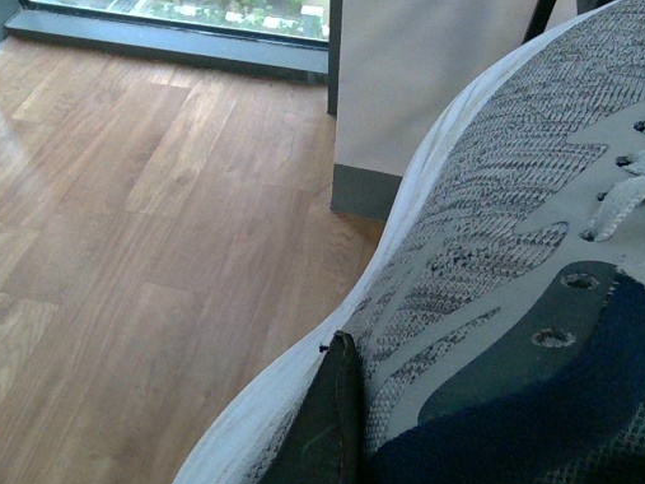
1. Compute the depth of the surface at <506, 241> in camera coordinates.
11 cm
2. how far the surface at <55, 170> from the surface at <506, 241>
117 cm
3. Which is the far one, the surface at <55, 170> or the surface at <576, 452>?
the surface at <55, 170>
